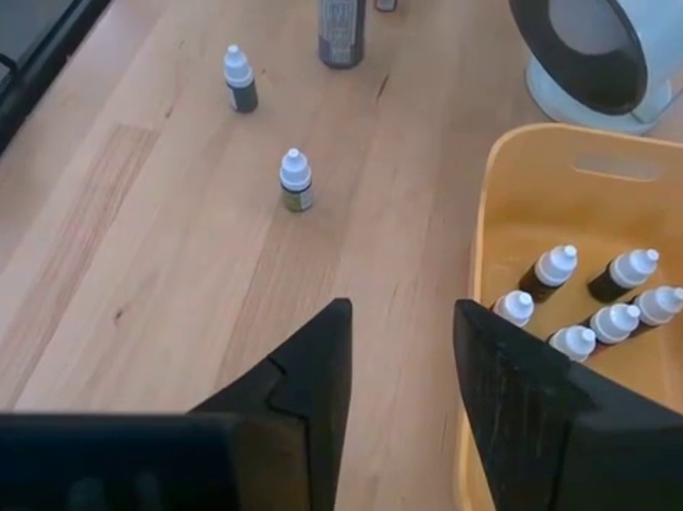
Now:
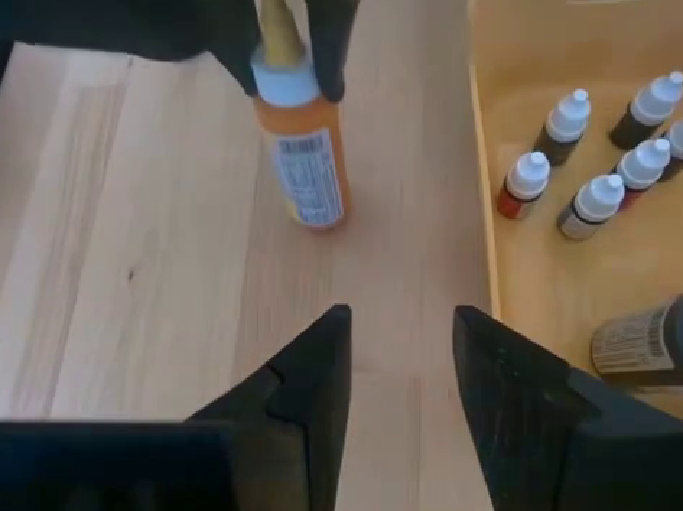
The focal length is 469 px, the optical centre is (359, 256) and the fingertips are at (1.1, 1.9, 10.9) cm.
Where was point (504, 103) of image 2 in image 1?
[505, 230]
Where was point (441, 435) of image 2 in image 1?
out of view
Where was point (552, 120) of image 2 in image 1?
[541, 264]
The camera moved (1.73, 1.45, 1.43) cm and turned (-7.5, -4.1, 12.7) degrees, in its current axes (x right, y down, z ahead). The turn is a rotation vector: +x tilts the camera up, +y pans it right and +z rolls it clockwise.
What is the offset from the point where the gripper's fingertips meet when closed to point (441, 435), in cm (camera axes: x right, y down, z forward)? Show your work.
Match in image 1: out of view, so can't triangulate
Depth: about 21.2 cm
Right of the camera = (x - centre x) * depth / focal length = (441 - 359) * 21.2 / 469 = 3.7 cm
Down from the camera = (y - centre y) * depth / focal length = (435 - 256) * 21.2 / 469 = 8.1 cm
From the fingertips = (right, down, depth) - fingertips = (3.7, 8.1, 21.2) - (1.1, 1.9, 10.9) = (2.6, 6.2, 10.3) cm
Would closing now pinch that exact spot? no
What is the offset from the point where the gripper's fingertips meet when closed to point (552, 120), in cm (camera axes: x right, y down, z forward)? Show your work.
Match in image 1: (541, 264)
Lens distortion: small
Corrected for the turn = (541, 264) rotated by (7.5, 4.1, -12.7) degrees = (573, 156)
Parallax in y = 156 - 120 = 36 px
Pixels from centre = 156 - 256 = -100 px
Depth = (focal length * move down - pixels from centre * move ahead) / parallax = (469 * 1.45 - (-100) * 1.43) / 36 = (680.05 - (-143)) / 36 = 823.05 / 36 = 22.9 cm
Right of the camera = (x - centre x) * depth / focal length = (552 - 359) * 22.9 / 469 = 9.4 cm
Down from the camera = (y - centre y) * depth / focal length = (120 - 256) * 22.9 / 469 = -6.6 cm
From the fingertips = (right, down, depth) - fingertips = (9.4, -6.6, 22.9) - (1.1, 1.9, 10.9) = (8.3, -8.5, 12.0) cm
Would closing now pinch that exact spot? no
